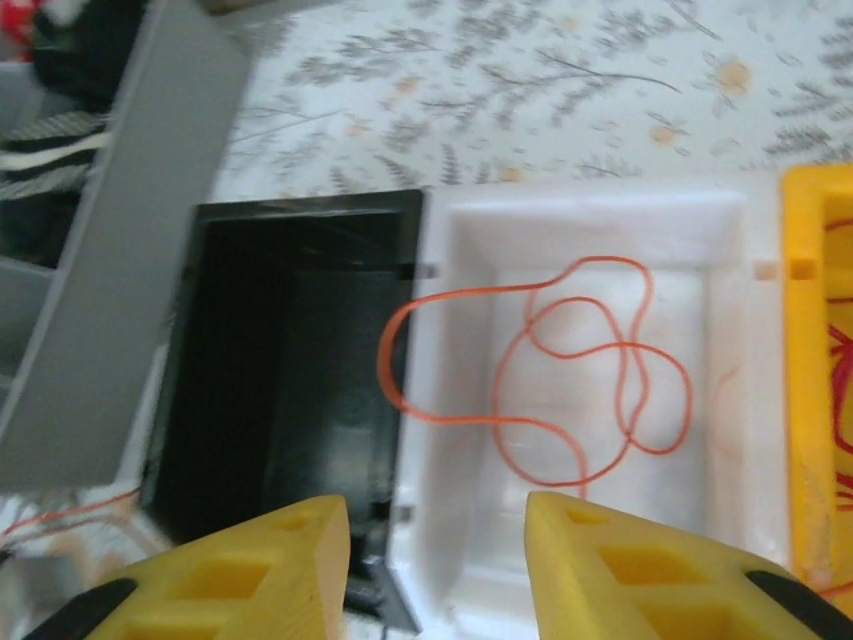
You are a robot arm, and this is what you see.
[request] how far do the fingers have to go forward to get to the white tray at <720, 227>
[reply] 10.8 cm
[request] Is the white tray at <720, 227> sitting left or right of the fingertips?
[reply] right
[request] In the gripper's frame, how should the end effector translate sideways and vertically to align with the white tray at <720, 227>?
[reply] 10.2 cm to the right; 2.4 cm up
